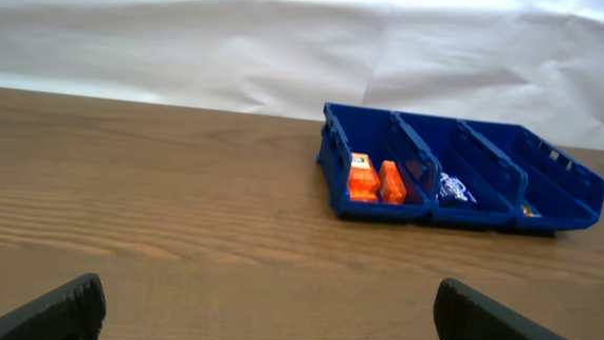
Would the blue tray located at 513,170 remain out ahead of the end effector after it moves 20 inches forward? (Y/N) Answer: N
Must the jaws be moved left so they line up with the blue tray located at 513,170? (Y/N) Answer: N
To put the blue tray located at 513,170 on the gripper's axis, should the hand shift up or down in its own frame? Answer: down
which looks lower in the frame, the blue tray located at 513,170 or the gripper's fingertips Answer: the gripper's fingertips
